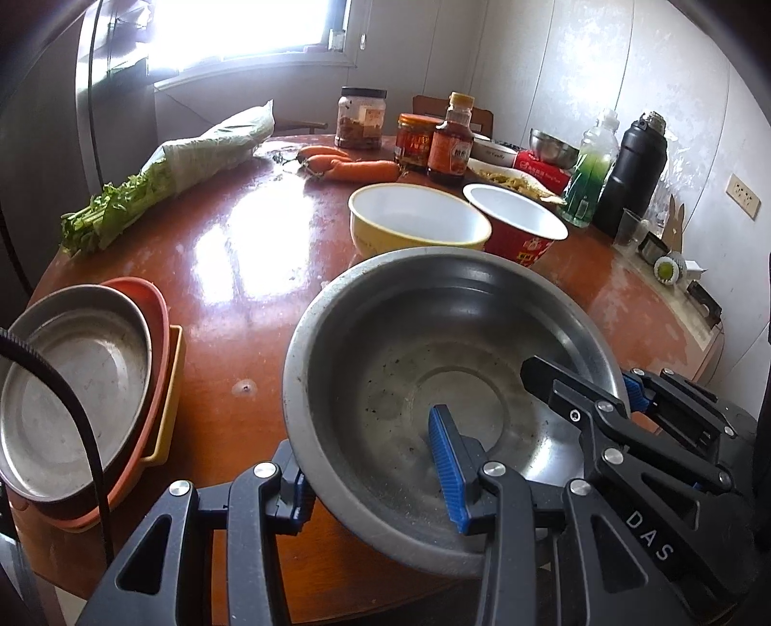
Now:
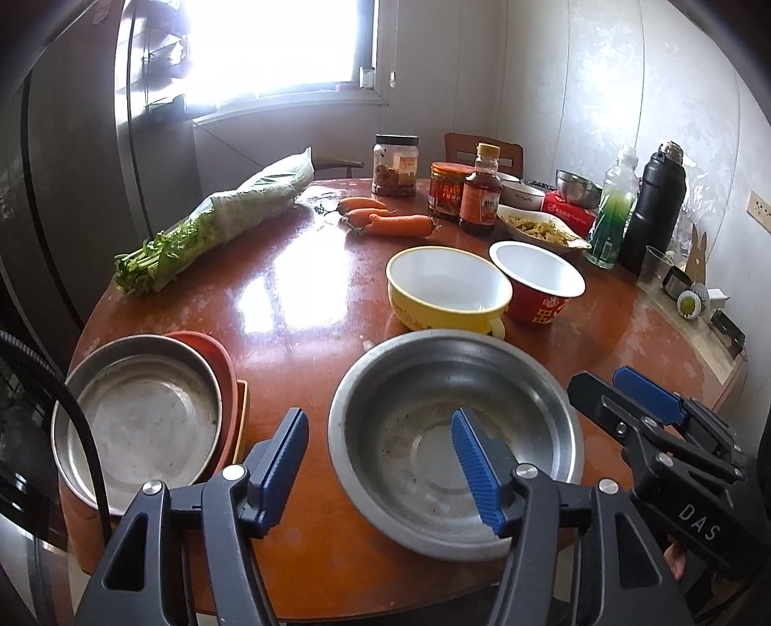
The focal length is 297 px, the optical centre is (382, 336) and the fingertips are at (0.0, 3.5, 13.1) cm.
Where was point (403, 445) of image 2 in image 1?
[393, 401]
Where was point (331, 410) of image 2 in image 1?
[286, 361]
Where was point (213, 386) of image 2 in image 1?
[145, 336]
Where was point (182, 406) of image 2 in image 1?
[112, 365]
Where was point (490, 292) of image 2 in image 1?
[465, 230]
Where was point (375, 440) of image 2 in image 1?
[355, 399]
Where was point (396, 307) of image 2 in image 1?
[359, 243]
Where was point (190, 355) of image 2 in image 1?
[122, 302]
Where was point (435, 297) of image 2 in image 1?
[404, 229]
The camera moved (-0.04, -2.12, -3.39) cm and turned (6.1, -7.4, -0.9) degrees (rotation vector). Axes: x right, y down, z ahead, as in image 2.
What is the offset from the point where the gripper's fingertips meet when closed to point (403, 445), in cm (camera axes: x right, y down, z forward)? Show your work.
In image 1: (393, 401)
Lens distortion: too large to triangulate
Estimated depth ≈ 18.0 cm
Right of the camera ≈ 1.3 cm
Down from the camera ≈ 6.9 cm
From the fingertips = (right, down, depth) - fingertips = (1.3, 6.9, 18.0) - (0.0, 3.5, 13.1) = (1.3, 3.4, 4.9) cm
Would closing now pinch that exact spot? no
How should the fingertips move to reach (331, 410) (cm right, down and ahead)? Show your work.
In image 1: (286, 361)
Lens distortion: too large to triangulate
Estimated depth ≈ 15.0 cm
Right of the camera ≈ -2.7 cm
Down from the camera ≈ 3.9 cm
From the fingertips = (right, down, depth) - fingertips = (-2.7, 3.9, 15.0) - (0.0, 3.5, 13.1) = (-2.7, 0.4, 1.9) cm
Would closing now pinch that exact spot? no
